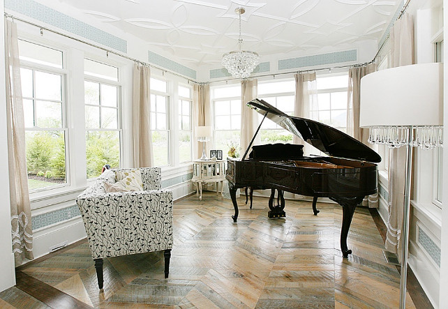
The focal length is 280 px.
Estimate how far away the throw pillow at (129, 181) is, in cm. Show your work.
Opposite edges: (116, 179), (142, 179)
True span ≈ 34.4 cm
Span in the image = 142 - 116 = 26 px
Distance from the camera = focal length · true span / span in the image = 280 · 34.4 / 26 = 370.5 cm
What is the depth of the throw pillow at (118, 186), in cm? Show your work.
Opposite edges: (104, 189), (129, 189)
True span ≈ 24.6 cm
Span in the image = 129 - 104 = 25 px
Distance from the camera = focal length · true span / span in the image = 280 · 24.6 / 25 = 275.5 cm
